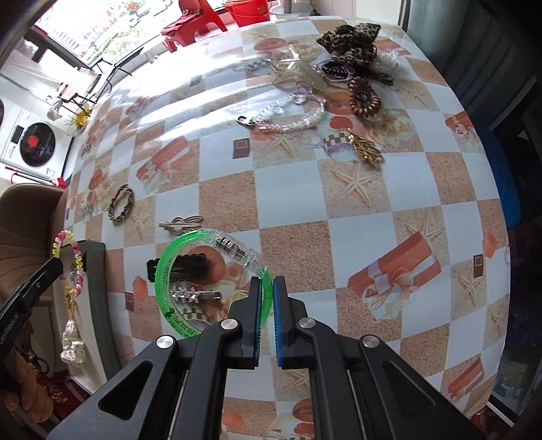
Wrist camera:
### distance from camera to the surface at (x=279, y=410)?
16.9 cm

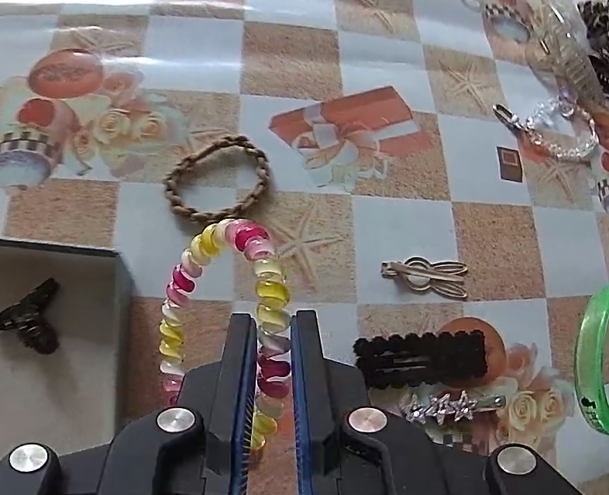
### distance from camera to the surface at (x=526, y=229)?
30.1 cm

